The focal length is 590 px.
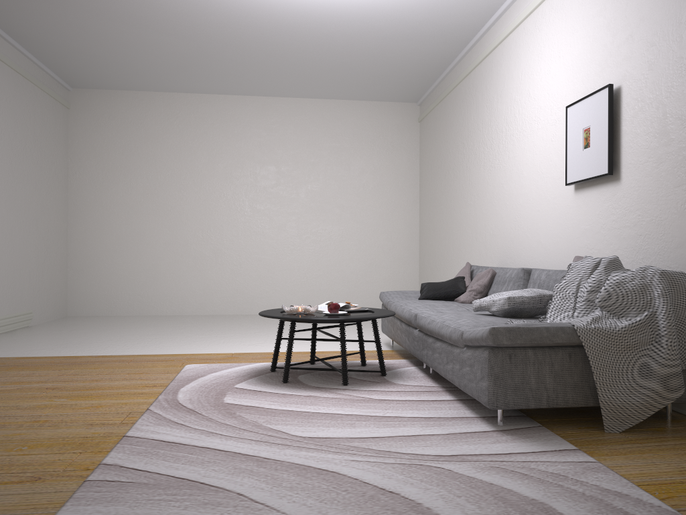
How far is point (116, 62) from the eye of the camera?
725 cm

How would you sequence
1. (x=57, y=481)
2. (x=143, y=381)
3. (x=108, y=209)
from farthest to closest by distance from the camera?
(x=108, y=209), (x=143, y=381), (x=57, y=481)

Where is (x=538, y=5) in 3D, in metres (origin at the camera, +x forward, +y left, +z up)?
(4.89, -1.42, 2.08)

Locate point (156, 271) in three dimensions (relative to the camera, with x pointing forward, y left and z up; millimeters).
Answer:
(8540, 3026, -188)

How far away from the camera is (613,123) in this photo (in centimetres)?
381

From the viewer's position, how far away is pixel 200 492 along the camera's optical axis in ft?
6.63

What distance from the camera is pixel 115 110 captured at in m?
8.46

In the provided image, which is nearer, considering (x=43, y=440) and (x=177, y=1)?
(x=43, y=440)

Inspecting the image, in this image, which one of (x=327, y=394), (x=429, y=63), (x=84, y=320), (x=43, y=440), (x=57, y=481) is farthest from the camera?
(x=84, y=320)

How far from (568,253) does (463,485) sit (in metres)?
2.71

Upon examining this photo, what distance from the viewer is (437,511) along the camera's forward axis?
1873 millimetres

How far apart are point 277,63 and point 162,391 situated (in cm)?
487

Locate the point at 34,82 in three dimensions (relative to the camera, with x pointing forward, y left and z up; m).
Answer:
(7.14, 4.00, 2.11)

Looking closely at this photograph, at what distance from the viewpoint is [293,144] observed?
8.82 meters

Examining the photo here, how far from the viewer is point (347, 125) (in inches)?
352

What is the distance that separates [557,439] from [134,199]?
24.2ft

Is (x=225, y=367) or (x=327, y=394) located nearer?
(x=327, y=394)

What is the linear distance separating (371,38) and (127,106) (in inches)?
159

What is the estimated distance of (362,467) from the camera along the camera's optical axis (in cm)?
228

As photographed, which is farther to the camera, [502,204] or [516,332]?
[502,204]

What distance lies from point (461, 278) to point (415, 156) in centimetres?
417

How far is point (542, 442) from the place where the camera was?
2.58 metres

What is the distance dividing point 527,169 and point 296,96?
4674 millimetres
